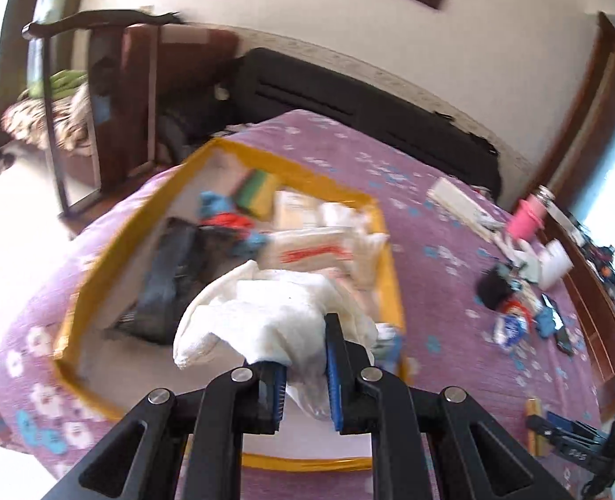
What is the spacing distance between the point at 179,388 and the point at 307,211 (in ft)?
0.732

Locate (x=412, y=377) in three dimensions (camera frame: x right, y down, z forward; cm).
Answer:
(9.8, 11.9, 22.1)

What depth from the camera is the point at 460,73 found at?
1276mm

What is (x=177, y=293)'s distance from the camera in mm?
153

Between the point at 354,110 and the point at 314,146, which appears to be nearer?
the point at 314,146

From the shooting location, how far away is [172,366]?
6.16 inches

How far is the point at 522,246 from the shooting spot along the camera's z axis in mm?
500

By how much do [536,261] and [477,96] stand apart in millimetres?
1491

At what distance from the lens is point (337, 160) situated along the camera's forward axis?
522mm

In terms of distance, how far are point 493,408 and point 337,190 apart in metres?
0.334

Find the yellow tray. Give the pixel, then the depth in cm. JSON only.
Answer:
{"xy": [387, 260], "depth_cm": 26.3}

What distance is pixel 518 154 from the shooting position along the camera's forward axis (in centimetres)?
144.9

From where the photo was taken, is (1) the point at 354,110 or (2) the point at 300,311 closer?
(2) the point at 300,311

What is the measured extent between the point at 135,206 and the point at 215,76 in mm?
1562

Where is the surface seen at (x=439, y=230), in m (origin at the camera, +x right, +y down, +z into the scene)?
(0.239, -0.036, 0.454)

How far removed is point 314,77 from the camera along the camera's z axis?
53.57 inches

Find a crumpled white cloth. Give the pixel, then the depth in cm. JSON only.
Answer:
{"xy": [263, 311], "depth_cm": 9.6}

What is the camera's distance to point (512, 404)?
22.2 cm

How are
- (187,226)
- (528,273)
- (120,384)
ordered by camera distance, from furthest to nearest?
(528,273), (187,226), (120,384)
